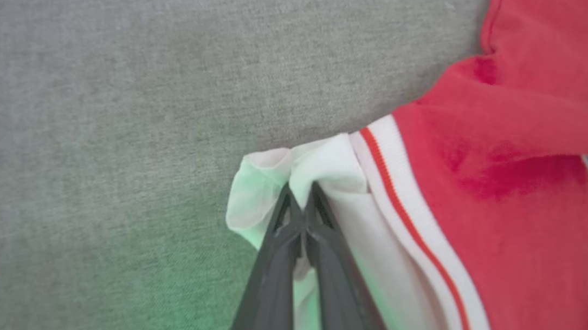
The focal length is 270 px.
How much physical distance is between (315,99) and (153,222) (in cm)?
8.1

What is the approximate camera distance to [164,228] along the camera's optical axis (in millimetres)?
105

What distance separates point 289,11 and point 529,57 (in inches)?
4.23

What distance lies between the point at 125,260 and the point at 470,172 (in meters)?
0.134

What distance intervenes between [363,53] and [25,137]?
0.149 meters

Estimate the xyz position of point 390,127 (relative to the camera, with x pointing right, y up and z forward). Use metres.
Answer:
(0.035, 0.014, 0.095)

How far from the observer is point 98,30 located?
0.118m

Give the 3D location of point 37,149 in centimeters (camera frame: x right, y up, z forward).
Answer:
(-10.6, 0.7, 10.9)

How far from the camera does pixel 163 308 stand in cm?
10.2

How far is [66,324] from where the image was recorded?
0.101 meters

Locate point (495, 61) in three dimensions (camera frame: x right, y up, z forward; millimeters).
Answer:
(86, 44, 105)

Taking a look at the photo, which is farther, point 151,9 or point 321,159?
point 151,9

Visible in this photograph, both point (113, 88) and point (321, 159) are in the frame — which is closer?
point (321, 159)

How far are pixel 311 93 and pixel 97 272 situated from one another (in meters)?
0.109

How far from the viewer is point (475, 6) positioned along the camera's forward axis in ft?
0.389

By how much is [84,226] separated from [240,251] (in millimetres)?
61

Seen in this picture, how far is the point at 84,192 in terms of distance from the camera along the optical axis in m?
0.106

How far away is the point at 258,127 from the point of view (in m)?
0.110

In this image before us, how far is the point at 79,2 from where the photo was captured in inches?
4.77

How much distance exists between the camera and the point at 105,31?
0.118 metres
